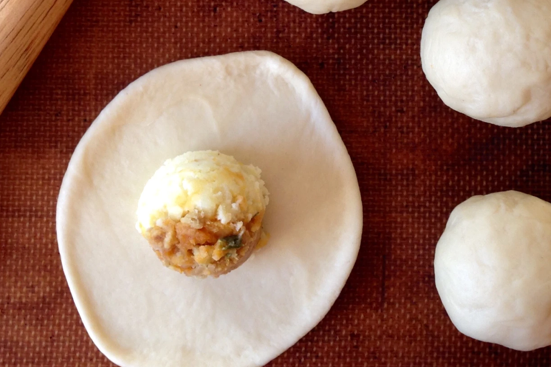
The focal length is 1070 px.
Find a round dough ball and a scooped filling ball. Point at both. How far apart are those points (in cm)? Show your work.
Round dough ball: at (515, 270), depth: about 38.8 cm
Scooped filling ball: at (203, 213), depth: about 37.6 cm
Difference in the image plane: about 11.5 cm
Depth difference = 38.8 - 37.6 = 1.2 cm
Distance = sqrt(difference in the image plane^2 + depth difference^2) = sqrt(11.5^2 + 1.2^2) = 11.6 cm
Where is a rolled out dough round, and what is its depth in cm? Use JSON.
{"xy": [245, 295], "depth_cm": 41.2}
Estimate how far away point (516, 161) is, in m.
0.414
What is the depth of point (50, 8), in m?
0.397
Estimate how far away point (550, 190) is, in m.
0.414
